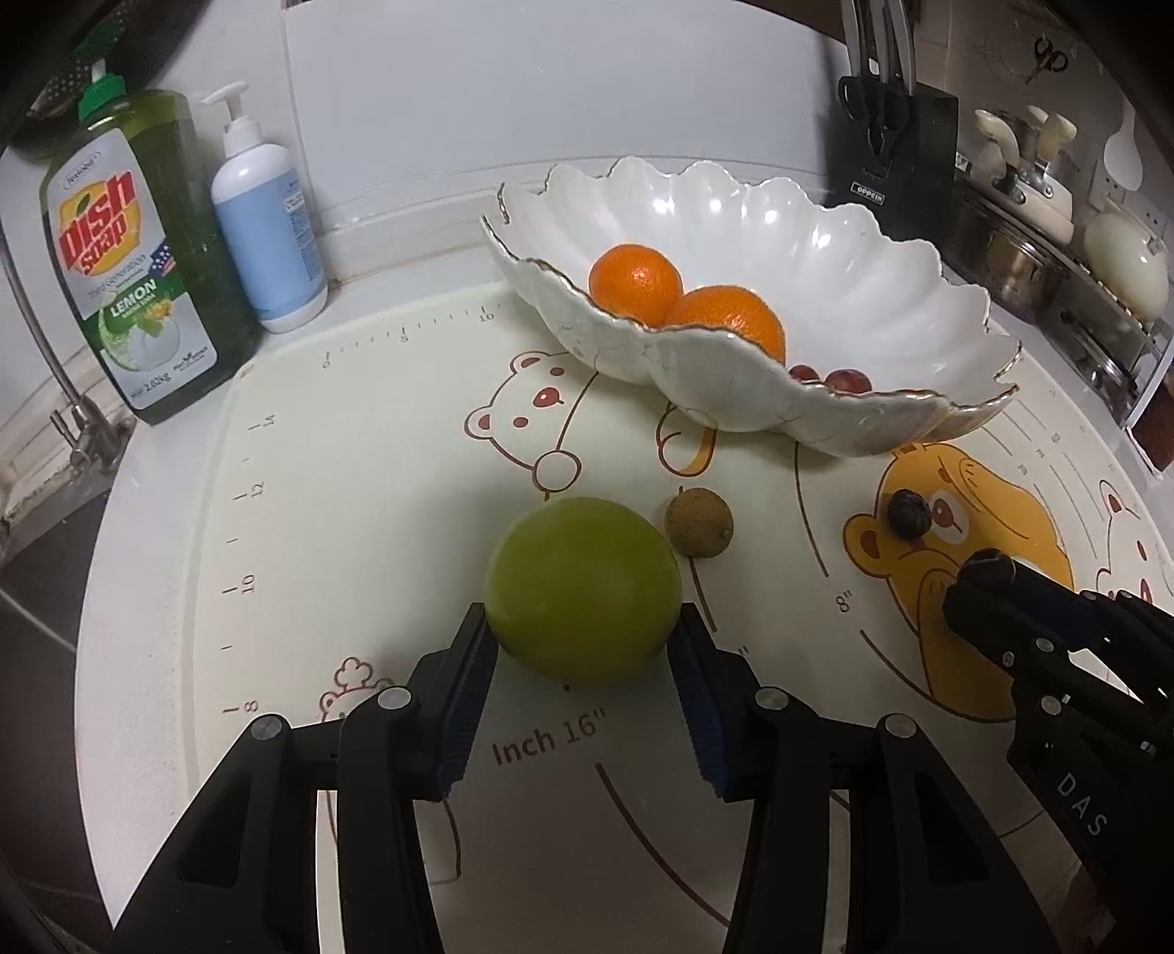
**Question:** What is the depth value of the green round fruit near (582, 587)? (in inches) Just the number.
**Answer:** 3.6

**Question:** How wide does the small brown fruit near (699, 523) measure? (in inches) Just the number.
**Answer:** 0.9

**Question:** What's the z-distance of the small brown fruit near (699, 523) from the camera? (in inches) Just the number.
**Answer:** 5.4

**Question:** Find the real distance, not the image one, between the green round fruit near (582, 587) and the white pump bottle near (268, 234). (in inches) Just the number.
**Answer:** 11.2

